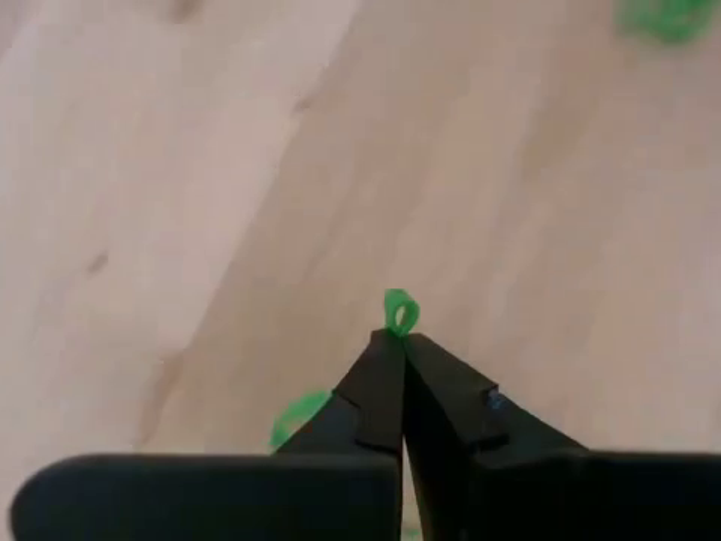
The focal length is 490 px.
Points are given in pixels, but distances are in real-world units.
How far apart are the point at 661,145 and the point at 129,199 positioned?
190 millimetres

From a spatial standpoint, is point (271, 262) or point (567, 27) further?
point (567, 27)

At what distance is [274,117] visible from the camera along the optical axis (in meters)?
0.160

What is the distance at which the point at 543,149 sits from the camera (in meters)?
0.175

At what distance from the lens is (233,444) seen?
0.150 meters

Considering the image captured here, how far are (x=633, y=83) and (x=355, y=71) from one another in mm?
106

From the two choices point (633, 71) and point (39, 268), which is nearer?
point (39, 268)

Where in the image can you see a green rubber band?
[397,314]

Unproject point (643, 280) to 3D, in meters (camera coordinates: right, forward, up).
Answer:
(0.103, 0.178, -0.004)

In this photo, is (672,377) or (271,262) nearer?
(271,262)

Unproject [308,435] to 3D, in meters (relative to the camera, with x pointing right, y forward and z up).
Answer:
(-0.007, 0.061, -0.021)

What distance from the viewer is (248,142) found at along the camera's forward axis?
15.8 cm

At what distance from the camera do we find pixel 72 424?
0.143m

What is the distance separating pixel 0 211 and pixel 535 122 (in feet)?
0.584

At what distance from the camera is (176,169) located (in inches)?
6.04

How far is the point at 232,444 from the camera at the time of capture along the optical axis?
0.493 feet

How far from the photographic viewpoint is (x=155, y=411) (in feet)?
0.483

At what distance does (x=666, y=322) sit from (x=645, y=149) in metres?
0.065
